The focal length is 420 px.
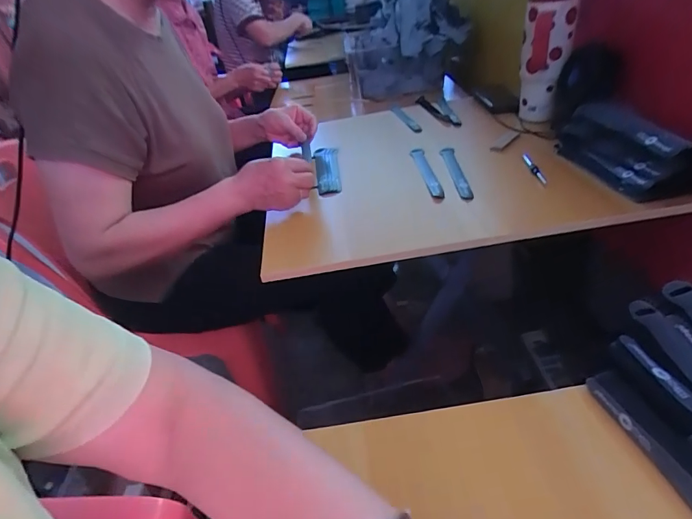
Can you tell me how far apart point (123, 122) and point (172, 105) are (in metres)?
0.164

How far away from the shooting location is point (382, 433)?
385 millimetres

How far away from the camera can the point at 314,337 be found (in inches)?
31.57

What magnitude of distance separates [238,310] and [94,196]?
0.299m

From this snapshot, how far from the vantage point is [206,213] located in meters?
0.652

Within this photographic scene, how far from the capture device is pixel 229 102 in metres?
2.024

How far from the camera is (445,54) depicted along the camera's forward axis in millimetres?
1579

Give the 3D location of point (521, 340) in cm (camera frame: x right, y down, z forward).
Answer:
(45.0, 21.1, 110.4)

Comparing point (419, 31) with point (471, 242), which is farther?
point (419, 31)

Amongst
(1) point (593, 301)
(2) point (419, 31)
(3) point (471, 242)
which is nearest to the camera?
(3) point (471, 242)

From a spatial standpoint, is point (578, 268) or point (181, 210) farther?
point (578, 268)

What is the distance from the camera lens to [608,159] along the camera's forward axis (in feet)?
2.309

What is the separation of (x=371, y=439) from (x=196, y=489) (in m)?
0.170

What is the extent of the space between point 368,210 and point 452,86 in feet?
3.362

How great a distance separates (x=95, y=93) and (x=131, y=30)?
263 millimetres

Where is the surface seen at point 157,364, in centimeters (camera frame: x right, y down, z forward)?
(-12.9, 7.2, 28.5)

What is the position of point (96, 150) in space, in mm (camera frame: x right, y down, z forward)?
(-355, -154, 591)

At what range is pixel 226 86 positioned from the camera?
1.901 meters

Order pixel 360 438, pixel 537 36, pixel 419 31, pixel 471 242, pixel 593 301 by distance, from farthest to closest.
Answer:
pixel 419 31, pixel 593 301, pixel 537 36, pixel 471 242, pixel 360 438

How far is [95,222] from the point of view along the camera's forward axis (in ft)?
1.894

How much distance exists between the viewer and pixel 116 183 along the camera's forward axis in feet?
1.963

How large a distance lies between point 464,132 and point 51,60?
0.806 metres

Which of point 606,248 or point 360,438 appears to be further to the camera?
point 606,248
